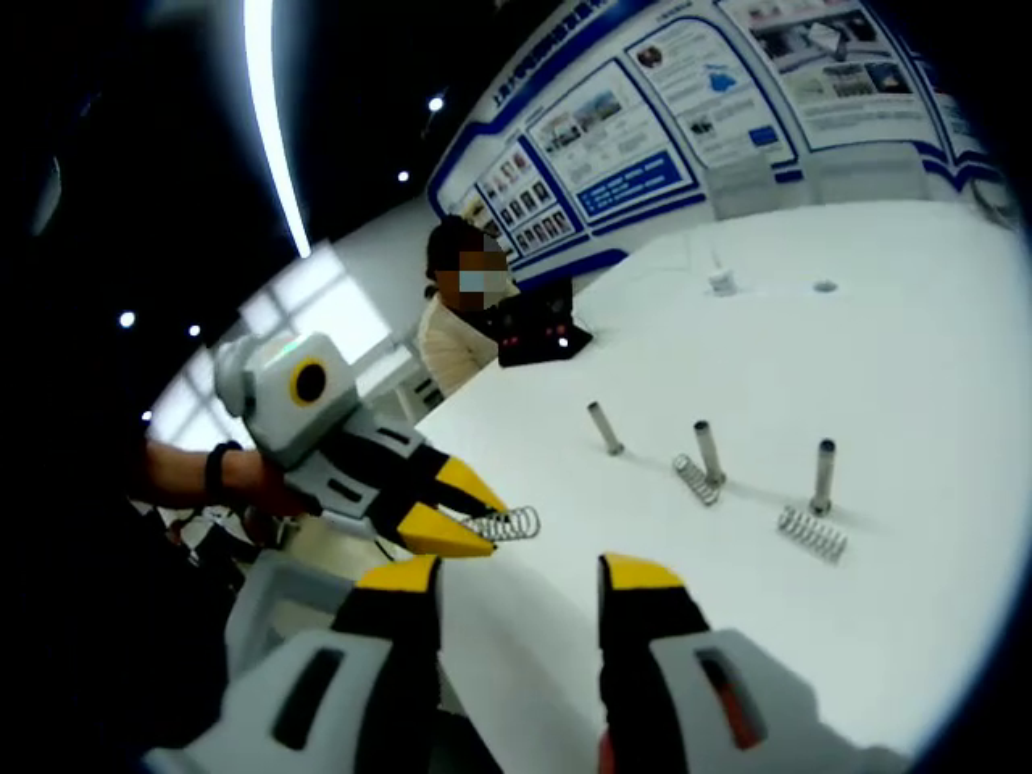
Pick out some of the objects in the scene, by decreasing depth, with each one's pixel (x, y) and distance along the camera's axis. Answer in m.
black laptop: [536, 324], 0.640 m
metal rod: [615, 447], 0.314 m
metal rod: [715, 474], 0.215 m

